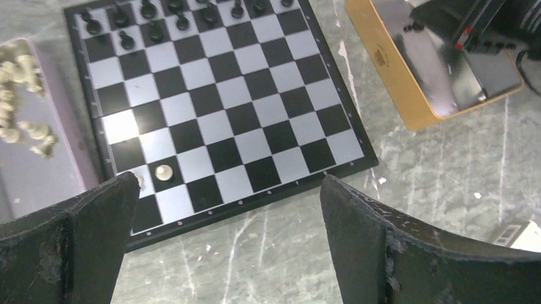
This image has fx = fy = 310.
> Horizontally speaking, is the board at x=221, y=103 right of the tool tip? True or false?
False.
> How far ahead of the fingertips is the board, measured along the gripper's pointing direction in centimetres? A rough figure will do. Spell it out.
Seventeen centimetres.
